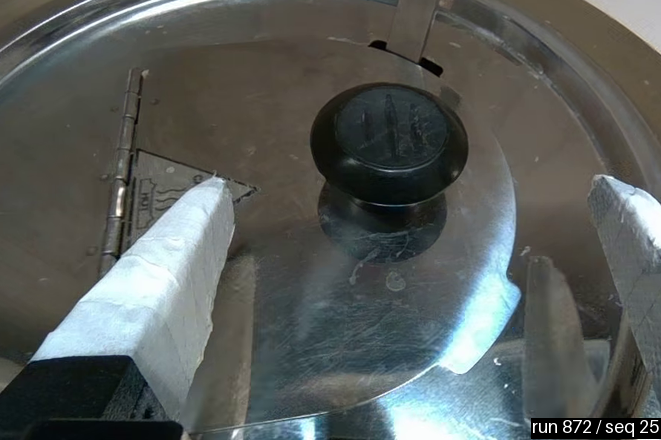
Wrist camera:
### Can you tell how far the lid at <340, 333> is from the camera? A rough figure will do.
13 cm

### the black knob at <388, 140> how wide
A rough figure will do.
4 cm

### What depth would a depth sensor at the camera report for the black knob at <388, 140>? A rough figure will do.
13 cm

